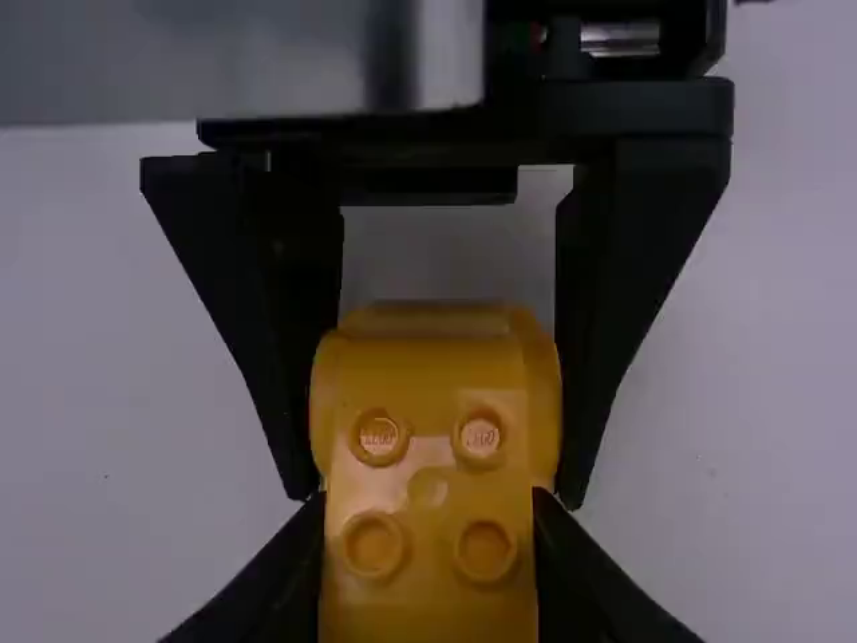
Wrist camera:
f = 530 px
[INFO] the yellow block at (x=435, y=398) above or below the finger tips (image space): above
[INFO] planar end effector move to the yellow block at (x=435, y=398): 0.0 cm right, 2.5 cm up
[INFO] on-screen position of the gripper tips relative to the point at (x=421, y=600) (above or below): above
